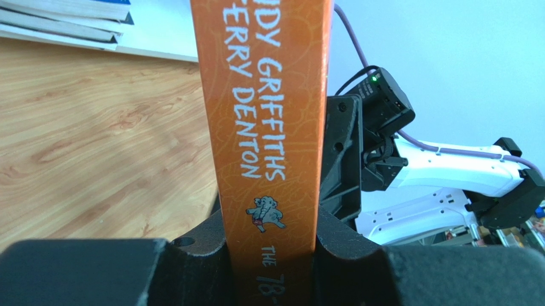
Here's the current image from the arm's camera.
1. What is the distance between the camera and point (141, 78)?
534mm
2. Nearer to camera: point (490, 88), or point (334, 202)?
point (334, 202)
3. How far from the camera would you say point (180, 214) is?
453mm
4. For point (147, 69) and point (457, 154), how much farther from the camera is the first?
177mm
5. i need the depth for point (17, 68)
380mm
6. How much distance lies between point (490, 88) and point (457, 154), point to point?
438mm
